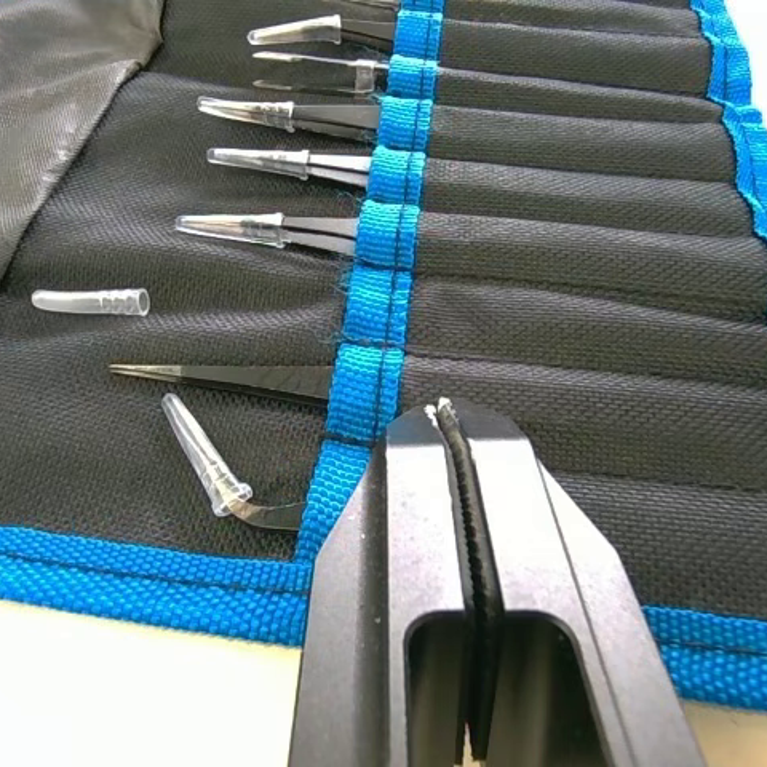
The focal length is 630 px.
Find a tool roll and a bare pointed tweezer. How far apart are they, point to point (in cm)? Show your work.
Tool roll: at (582, 262), depth ~ 13.1 cm
Bare pointed tweezer: at (349, 168), depth ~ 14.5 cm
Gap in the image plane ~ 5.6 cm
Depth gap = 14.5 - 13.1 = 1.4 cm
Total distance = sqrt(gap in the image plane**2 + depth gap**2) = sqrt(5.6**2 + 1.4**2) = 5.8 cm
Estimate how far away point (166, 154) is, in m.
0.155
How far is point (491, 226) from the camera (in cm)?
13.6
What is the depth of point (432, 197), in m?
0.143
